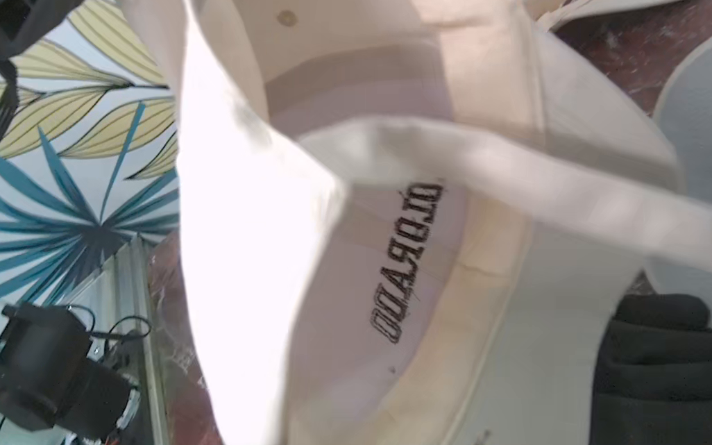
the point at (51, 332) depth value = 41.3 cm.
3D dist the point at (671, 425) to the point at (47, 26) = 31.2 cm.
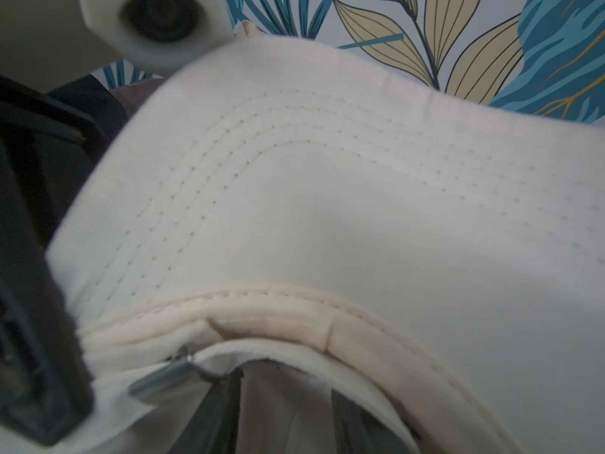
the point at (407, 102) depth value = 8.2 cm.
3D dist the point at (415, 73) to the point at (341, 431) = 56.0 cm.
